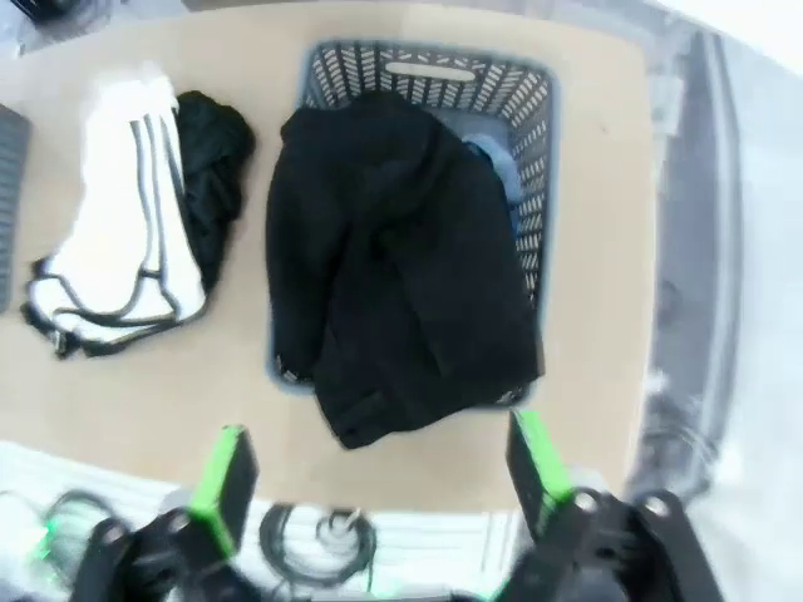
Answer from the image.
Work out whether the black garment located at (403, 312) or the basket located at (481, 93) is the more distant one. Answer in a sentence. Given the black garment located at (403, 312) and the basket located at (481, 93), the farther one from the lens is the basket.
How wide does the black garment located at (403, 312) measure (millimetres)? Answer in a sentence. Side to side, the width of the black garment located at (403, 312) is about 183 millimetres.
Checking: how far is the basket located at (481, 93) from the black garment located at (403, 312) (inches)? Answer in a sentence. The basket located at (481, 93) and the black garment located at (403, 312) are 10.4 inches apart.
